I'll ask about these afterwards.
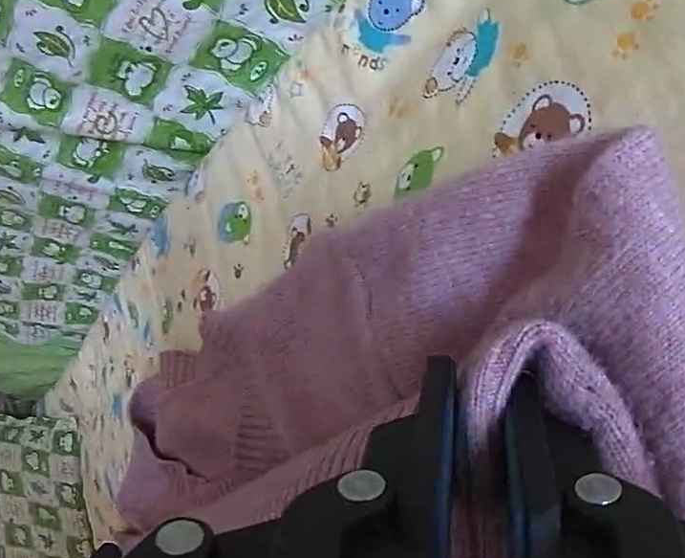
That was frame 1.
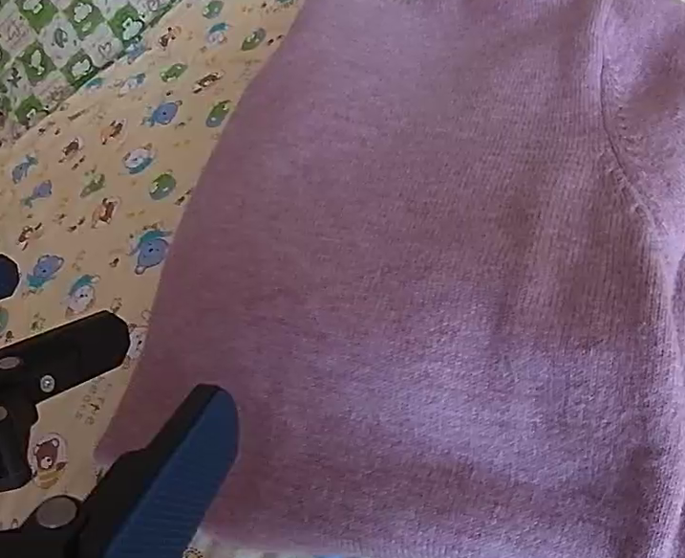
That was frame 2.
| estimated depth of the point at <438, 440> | 16.9 cm |
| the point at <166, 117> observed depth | 47.0 cm |
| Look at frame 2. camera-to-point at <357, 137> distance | 24.1 cm |
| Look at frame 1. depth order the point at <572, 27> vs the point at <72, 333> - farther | The point at <72, 333> |
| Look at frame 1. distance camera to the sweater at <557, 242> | 11.6 cm |
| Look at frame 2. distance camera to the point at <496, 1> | 28.4 cm |
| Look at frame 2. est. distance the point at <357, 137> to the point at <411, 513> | 15.0 cm |
